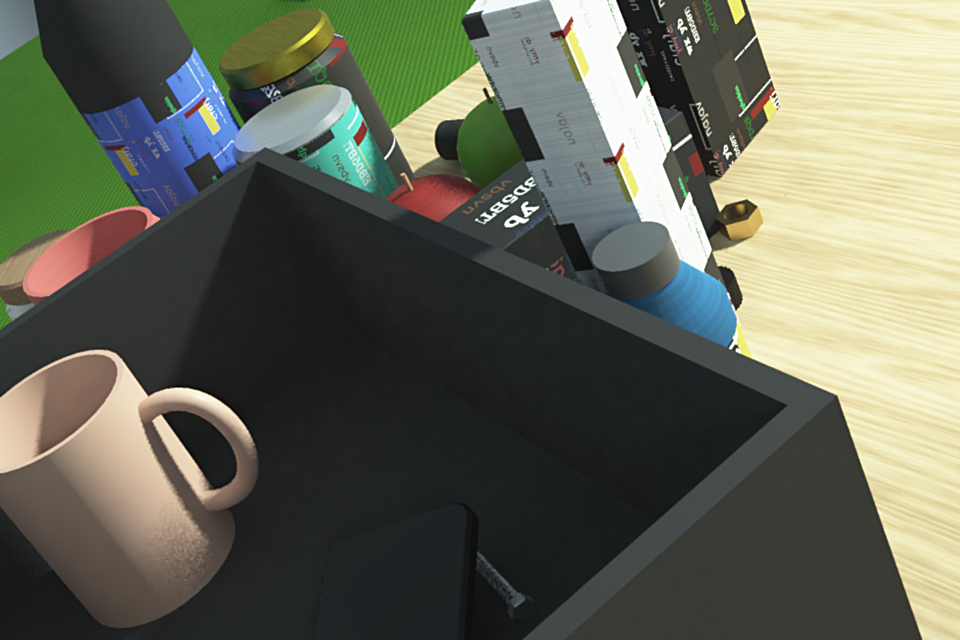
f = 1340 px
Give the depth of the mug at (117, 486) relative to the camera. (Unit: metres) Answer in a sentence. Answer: It's roughly 0.583 m from the lens.
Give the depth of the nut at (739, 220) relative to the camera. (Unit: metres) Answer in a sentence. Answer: It's roughly 0.666 m from the lens.
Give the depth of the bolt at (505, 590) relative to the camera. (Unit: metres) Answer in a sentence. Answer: It's roughly 0.528 m from the lens.
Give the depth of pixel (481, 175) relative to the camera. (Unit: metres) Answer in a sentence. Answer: It's roughly 0.776 m from the lens.
